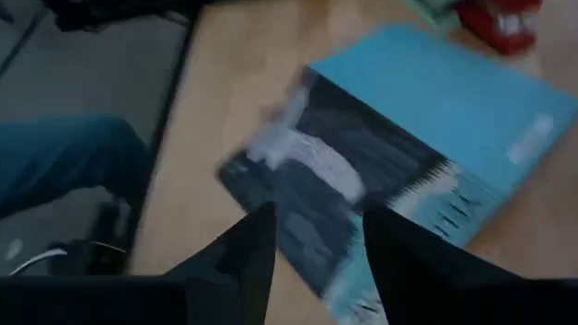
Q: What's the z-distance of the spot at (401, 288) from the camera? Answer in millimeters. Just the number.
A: 75
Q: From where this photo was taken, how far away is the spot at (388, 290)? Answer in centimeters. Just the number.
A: 8.3
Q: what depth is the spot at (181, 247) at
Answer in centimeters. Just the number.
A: 29.2
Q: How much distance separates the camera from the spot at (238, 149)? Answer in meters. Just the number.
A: 0.327
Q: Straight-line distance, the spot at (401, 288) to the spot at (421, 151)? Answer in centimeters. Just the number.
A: 22.5
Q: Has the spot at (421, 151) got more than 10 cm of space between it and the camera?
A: yes
